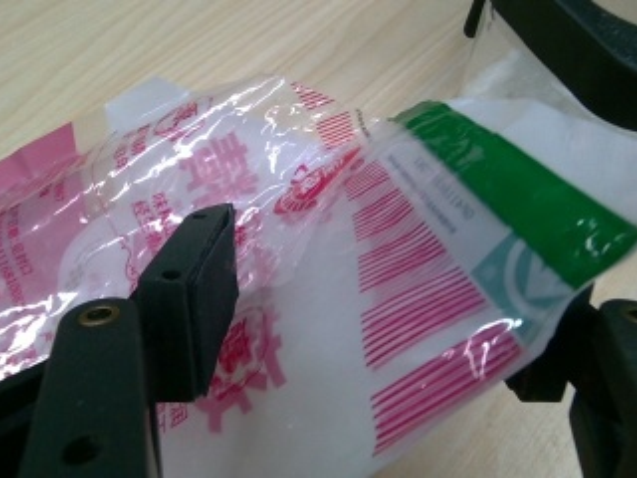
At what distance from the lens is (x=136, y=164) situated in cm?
14.9

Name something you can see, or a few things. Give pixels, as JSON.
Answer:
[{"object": "bag", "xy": [315, 247]}]

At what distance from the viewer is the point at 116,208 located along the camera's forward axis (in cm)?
14.4

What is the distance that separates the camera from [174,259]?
0.073 m

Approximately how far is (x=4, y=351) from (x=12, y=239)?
0.124ft

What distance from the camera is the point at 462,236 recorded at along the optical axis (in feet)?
0.247

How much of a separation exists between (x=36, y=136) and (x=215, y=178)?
12.2cm

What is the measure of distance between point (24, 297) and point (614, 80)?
0.562ft

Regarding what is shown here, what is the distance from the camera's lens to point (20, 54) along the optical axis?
235mm

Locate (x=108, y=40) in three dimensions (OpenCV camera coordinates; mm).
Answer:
(-116, -109, 237)

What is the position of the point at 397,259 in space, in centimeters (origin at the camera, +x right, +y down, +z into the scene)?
(1.5, 0.4, 8.0)

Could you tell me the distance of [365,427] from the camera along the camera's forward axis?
67 mm

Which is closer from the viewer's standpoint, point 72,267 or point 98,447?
point 98,447

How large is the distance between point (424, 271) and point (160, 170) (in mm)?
106

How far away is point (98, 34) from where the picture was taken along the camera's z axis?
24.0 centimetres

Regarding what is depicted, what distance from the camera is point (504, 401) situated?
5.46 inches

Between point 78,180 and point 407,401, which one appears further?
point 78,180
